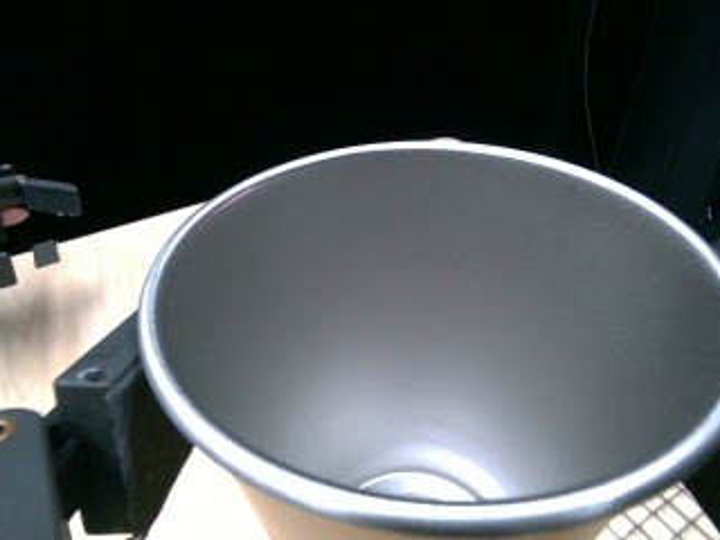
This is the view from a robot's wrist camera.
What distance separates the point at [601, 138] from the camera?
161.0 centimeters

Compute the depth of the point at [613, 23] in camera coordinates.
142.8 centimeters

How far off is the point at [417, 30] from whoever took this picture?
110.8 centimeters

How far does the camera sit from the point at [601, 46]?
148.5 centimeters

Is it the case that the point at [88, 41] lies farther from the camera than the point at [7, 318]? Answer yes or no.
Yes

depth from camera for the point at [88, 59]
76.6 centimeters

Compute the norm of the vector from the point at [601, 46] to the point at [601, 138].
28.7 centimeters

Estimate the distance that separates the point at [613, 23] and the point at [7, 318].
164.9 centimeters

